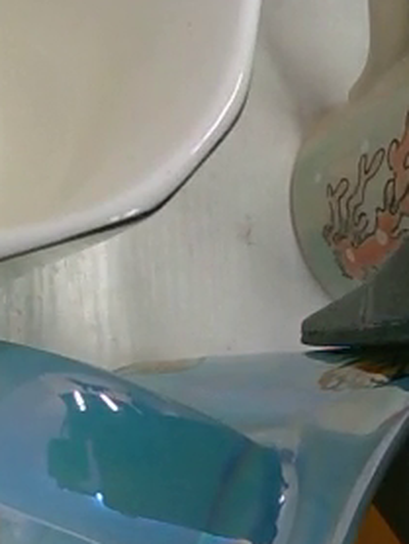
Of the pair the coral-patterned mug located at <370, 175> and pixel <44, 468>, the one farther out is the coral-patterned mug located at <370, 175>.
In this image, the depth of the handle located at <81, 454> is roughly 9.1 centimeters.
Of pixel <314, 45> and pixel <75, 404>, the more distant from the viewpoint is pixel <314, 45>.
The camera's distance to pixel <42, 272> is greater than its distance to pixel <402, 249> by 10.4 centimeters.
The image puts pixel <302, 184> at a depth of 23.1 centimeters.
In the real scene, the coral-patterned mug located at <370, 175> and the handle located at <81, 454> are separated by 12.9 centimeters, point to point.
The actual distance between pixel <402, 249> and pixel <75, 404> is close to 4.4 centimeters.
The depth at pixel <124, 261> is 20.8 centimeters.
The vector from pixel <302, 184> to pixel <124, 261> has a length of 6.0 centimeters.
